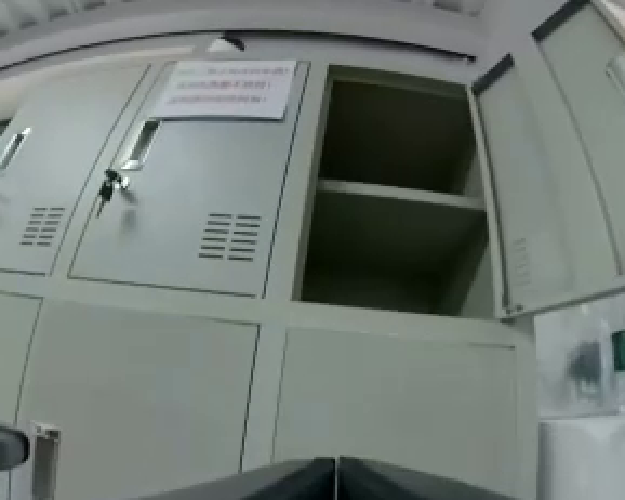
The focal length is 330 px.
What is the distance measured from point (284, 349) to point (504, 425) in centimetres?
25.5

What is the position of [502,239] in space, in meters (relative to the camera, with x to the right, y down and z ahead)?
(0.249, -0.020, 0.393)

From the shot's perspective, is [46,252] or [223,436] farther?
[46,252]

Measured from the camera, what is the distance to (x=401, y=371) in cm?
31.6

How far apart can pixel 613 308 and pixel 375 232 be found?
0.400 m

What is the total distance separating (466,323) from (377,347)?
10.7 cm

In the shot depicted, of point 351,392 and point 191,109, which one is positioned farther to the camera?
point 191,109

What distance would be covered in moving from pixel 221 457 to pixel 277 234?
0.252 metres

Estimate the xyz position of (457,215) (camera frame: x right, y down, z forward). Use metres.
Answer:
(0.232, -0.060, 0.500)

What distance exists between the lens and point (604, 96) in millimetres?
285

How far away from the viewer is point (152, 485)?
0.855 feet

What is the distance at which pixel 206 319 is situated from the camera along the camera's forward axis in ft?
1.122

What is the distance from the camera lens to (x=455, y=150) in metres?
0.645

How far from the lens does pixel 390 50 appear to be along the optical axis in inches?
51.91

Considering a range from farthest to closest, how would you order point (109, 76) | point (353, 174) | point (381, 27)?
point (381, 27) → point (353, 174) → point (109, 76)

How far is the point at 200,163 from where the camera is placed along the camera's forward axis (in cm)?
44.1

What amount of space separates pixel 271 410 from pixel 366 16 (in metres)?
1.499

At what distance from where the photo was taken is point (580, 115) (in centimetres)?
31.2

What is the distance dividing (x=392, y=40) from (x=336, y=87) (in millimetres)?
1014

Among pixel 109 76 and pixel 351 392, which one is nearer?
pixel 351 392

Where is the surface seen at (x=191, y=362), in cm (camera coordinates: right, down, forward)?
(-12.9, 11.5, 32.0)

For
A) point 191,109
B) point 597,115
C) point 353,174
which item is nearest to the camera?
point 597,115

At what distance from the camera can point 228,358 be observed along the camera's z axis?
0.323m
